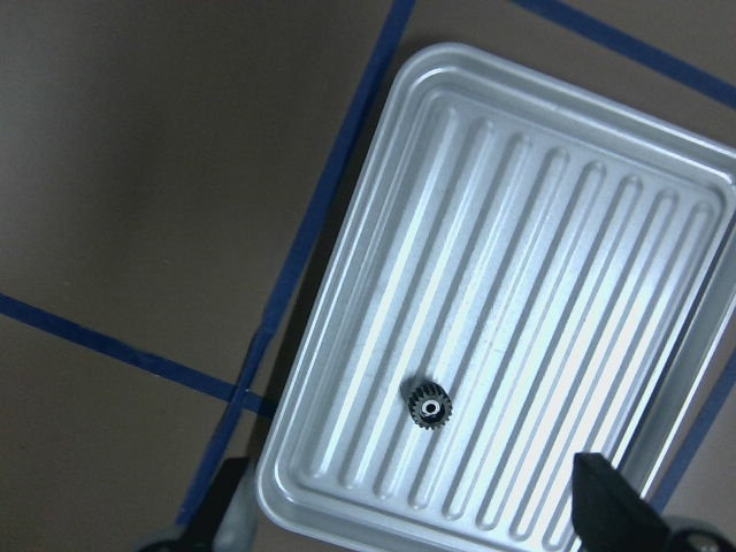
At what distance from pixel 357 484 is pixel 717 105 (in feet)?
0.87

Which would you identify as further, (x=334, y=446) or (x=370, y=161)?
(x=334, y=446)

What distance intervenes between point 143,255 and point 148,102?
2.92 inches

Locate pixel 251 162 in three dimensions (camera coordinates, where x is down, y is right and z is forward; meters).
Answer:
(-0.055, -0.058, 0.261)

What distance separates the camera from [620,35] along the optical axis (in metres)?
0.25

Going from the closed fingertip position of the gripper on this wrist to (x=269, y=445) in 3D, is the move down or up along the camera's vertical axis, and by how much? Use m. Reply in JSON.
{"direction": "down", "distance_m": 0.030}

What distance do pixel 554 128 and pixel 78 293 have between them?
0.25 meters

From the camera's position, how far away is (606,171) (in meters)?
0.26

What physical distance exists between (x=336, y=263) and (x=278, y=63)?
99mm

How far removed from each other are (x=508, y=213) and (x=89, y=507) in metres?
0.27

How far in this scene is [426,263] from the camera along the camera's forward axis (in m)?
0.27

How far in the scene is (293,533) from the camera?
0.29m

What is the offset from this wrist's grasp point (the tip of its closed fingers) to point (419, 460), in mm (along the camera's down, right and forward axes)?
(41, 14, 125)

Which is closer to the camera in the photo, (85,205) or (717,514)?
(85,205)

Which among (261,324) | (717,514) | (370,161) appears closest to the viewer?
(370,161)

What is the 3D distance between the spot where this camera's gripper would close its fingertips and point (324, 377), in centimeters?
12.2

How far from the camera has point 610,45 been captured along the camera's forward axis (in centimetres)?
25.5

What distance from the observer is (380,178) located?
261mm

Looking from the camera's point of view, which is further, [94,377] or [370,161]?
[94,377]

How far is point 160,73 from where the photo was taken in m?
0.25

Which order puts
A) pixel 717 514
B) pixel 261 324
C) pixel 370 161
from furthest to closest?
pixel 717 514, pixel 261 324, pixel 370 161

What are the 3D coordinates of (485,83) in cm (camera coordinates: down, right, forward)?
(-9.1, 5.5, 25.3)

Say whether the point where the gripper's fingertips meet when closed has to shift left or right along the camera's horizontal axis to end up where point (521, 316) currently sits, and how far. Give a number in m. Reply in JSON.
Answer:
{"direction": "right", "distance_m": 0.066}

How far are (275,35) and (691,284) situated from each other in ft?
0.79

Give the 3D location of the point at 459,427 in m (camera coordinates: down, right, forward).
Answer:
(0.080, 0.047, 0.283)

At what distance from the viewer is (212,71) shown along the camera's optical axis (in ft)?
0.83

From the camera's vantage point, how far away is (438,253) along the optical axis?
0.27 m
